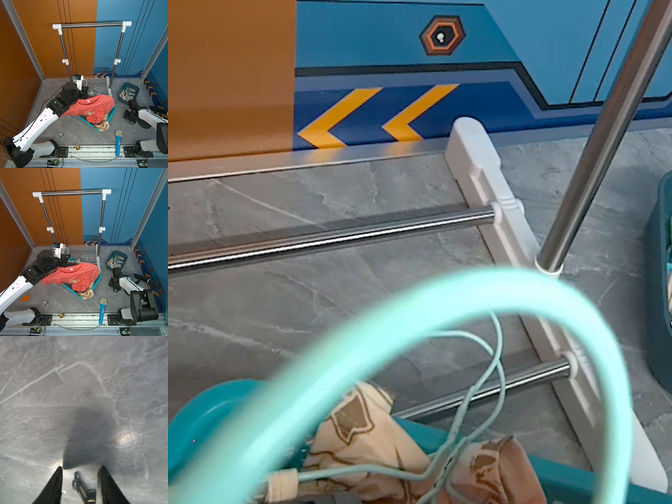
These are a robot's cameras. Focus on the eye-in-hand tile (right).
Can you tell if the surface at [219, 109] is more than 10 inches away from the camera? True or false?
True
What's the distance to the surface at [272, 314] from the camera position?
20.9 inches
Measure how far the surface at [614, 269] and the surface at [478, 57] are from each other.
10.0 inches
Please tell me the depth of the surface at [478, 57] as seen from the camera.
25.5 inches
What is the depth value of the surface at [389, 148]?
26.3 inches
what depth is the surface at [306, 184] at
24.4 inches
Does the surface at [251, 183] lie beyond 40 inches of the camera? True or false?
False
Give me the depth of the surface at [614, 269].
23.7 inches
